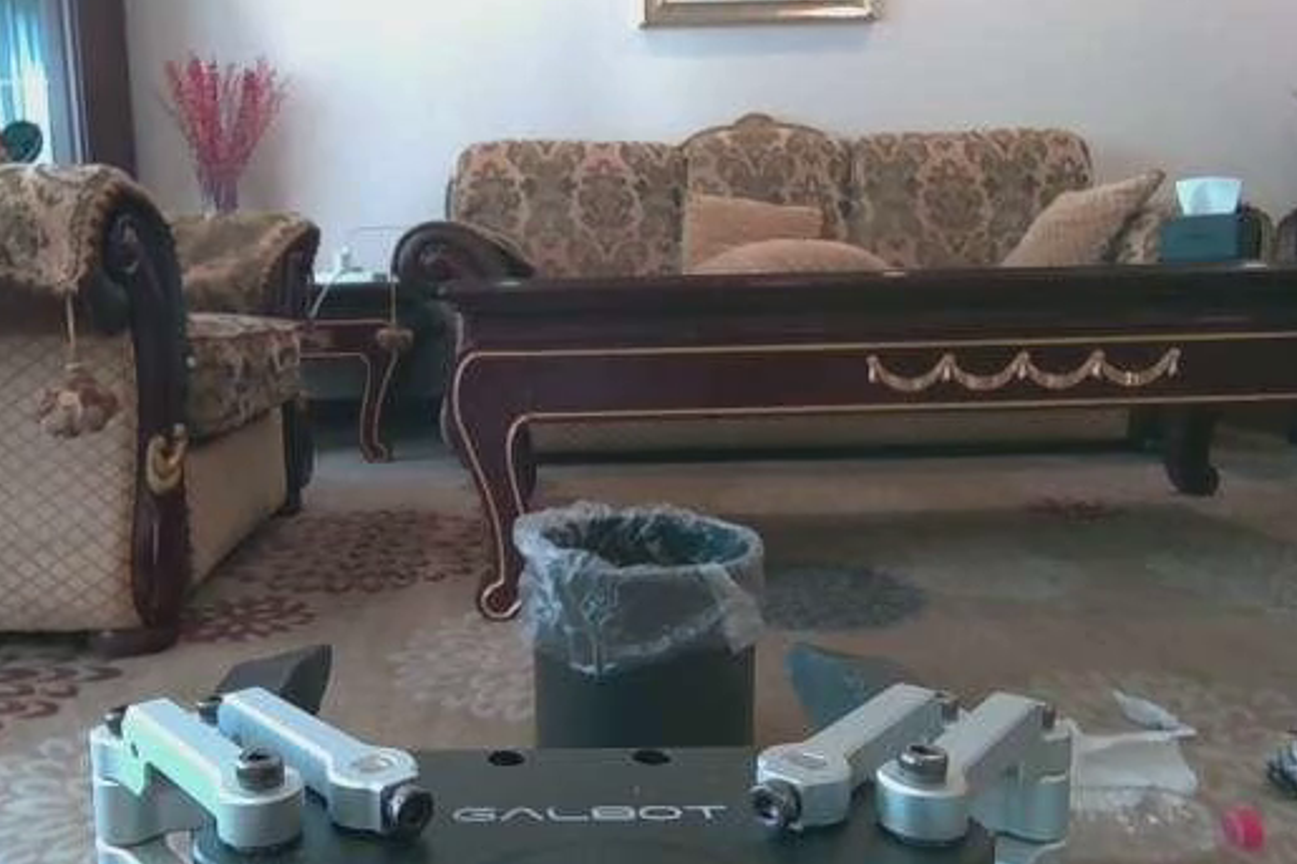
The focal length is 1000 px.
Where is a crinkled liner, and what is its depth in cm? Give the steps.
Pixel: (628, 585)
Edges: (521, 594), (765, 576)
Apparent size = sqrt((765 - 521)^2 + (594 - 576)^2) = 245 px
True size: about 22.5 cm
Distance = focal length * true size / apparent size = 1000 * 22.5 / 245 = 91.8 cm
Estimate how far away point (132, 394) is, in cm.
137.4
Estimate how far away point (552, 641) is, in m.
0.914
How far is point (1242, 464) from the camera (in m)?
2.506
